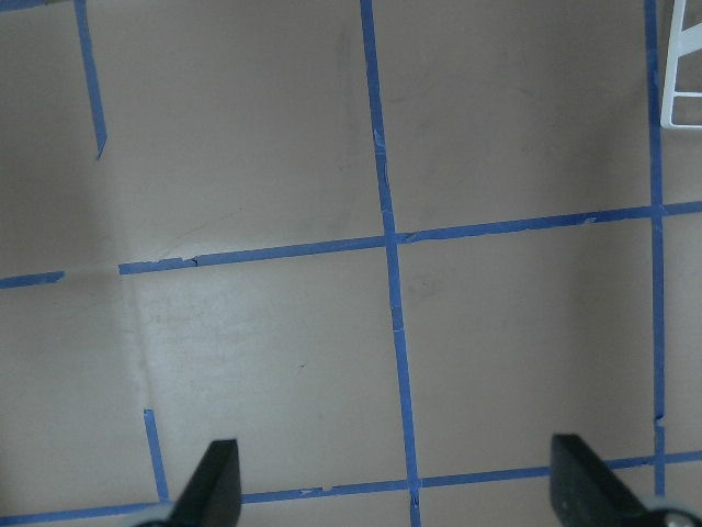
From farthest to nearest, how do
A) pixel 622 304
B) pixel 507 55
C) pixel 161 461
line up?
1. pixel 161 461
2. pixel 622 304
3. pixel 507 55

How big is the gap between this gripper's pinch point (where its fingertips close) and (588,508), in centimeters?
5.9

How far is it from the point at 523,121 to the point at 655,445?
331 millimetres

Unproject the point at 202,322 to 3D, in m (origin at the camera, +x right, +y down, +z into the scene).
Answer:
(-0.140, 0.054, 0.474)

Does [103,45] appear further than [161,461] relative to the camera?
No

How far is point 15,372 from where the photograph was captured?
1.590 ft

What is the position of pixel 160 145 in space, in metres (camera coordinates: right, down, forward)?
(-0.170, -0.104, 0.450)

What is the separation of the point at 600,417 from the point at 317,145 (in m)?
0.366

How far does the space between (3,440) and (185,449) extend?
18.0cm

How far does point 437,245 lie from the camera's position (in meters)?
0.459

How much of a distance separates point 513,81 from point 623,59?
0.094 metres

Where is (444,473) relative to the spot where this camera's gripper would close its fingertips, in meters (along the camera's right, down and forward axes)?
(0.077, 0.145, 0.333)

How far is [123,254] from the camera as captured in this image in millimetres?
465

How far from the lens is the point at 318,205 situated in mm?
456

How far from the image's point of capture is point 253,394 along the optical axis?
0.484 metres

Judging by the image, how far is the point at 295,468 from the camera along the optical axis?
49.4 centimetres

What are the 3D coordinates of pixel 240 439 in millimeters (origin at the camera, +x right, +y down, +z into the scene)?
(-108, 169, 491)

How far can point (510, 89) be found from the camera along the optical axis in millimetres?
438

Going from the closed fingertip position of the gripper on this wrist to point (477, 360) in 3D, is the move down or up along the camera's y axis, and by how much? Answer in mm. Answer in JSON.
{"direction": "down", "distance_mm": 33}

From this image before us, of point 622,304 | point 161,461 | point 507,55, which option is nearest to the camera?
point 507,55

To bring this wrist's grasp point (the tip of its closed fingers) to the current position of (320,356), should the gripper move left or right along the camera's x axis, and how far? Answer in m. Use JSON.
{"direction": "left", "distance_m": 0.042}

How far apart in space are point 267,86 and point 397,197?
0.148 metres

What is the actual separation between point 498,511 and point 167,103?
490 millimetres

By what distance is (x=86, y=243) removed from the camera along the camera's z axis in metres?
0.464

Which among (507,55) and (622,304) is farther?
(622,304)

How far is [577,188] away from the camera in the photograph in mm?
450

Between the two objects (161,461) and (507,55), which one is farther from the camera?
(161,461)
